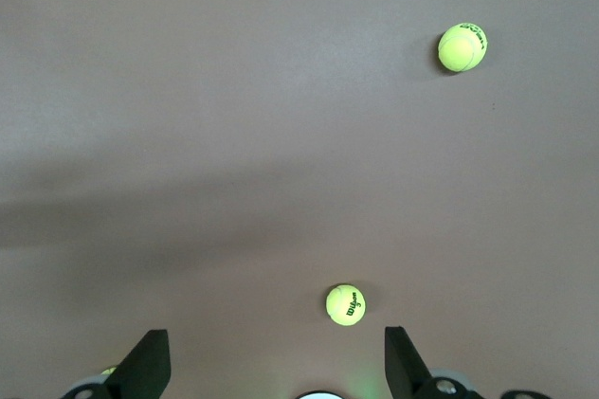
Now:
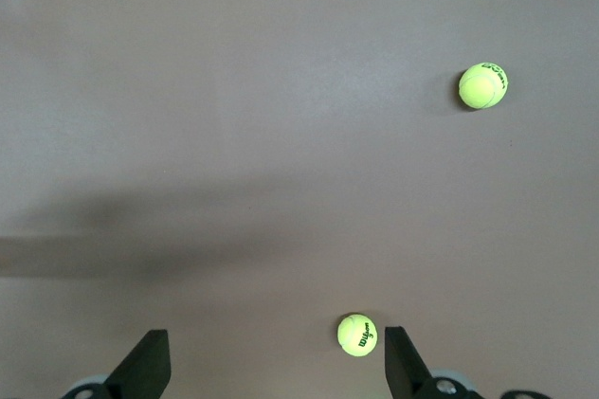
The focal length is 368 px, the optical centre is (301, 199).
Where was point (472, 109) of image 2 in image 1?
[452, 72]
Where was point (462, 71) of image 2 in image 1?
[441, 33]
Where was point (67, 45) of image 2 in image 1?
[35, 23]
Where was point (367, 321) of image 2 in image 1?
[354, 291]
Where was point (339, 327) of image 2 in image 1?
[327, 298]
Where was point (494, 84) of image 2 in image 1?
[473, 45]
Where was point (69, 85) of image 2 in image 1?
[41, 65]
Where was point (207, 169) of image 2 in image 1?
[187, 145]
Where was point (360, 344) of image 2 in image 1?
[348, 313]
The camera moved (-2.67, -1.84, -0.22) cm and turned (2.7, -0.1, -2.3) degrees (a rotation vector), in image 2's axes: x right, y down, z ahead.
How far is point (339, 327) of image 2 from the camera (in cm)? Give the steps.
Match in image 1: (327, 298)
Lens distortion: small
With the camera's turn undone = (327, 298) rotated by (-2.7, 0.1, 2.3) degrees = (324, 318)
Disparity in x = 324 − 339 = -15 px
Pixels from centre = 324 − 301 = 23 px
Depth = (focal length × move right − pixels from centre × move ahead) ÷ disparity = (368 × (-2.67) − 23 × (-0.22)) ÷ (-15) = (-982.56 − (-5.06)) ÷ (-15) = -977.5 ÷ (-15) = 65.2 cm
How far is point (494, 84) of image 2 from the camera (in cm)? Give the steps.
Match in image 1: (473, 45)
Lens distortion: small
With the camera's turn undone = (473, 45) rotated by (-2.7, 0.1, 2.3) degrees = (476, 72)
Disparity in x = 476 − 494 = -18 px
Pixels from centre = 476 − 301 = 175 px
Depth = (focal length × move right − pixels from centre × move ahead) ÷ disparity = (368 × (-2.67) − 175 × (-0.22)) ÷ (-18) = (-982.56 − (-38.5)) ÷ (-18) = -944.06 ÷ (-18) = 52.4 cm
